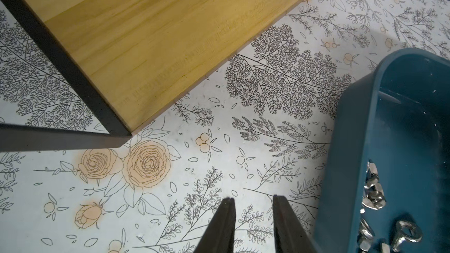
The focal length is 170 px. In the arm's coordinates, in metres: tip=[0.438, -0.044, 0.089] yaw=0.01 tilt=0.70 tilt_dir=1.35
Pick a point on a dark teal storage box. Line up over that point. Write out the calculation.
Dark teal storage box: at (416, 118)
Where the gripper would land: (235, 178)
Error right in the image: about 0.222 m
Error up in the image: about 0.058 m
Image right, in the arm's axes = (cos(yaw), sin(yaw)) = (cos(0.01), sin(0.01)) = (1.000, 0.010)
Image up, in the arm's axes = (-sin(yaw), cos(yaw)) = (-0.010, 1.000)
Move = error right * image right + error up * image up = 0.222 * (1.000, 0.010) + 0.058 * (-0.010, 1.000) = (0.221, 0.060) m
Goal = tip + move = (0.438, -0.044) + (0.221, 0.060) = (0.659, 0.016) m
Length of the move = sqrt(0.221^2 + 0.060^2) = 0.229 m
Lined up before moving (within 0.02 m)? 0.229 >= 0.02, so no
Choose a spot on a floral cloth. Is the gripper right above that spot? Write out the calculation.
Floral cloth: at (126, 202)
Where the gripper would land: (235, 178)
Error right in the image: about -0.093 m
Error up in the image: about -0.015 m
Image right, in the arm's axes = (cos(yaw), sin(yaw)) = (cos(0.01), sin(0.01)) = (1.000, 0.010)
Image up, in the arm's axes = (-sin(yaw), cos(yaw)) = (-0.010, 1.000)
Move = error right * image right + error up * image up = -0.093 * (1.000, 0.010) + (-0.015) * (-0.010, 1.000) = (-0.093, -0.016) m
Goal = tip + move = (0.438, -0.044) + (-0.093, -0.016) = (0.345, -0.060) m
Length of the move = sqrt((-0.093)^2 + (-0.016)^2) = 0.094 m
Lined up (within 0.02 m)? 0.094 >= 0.02, so no
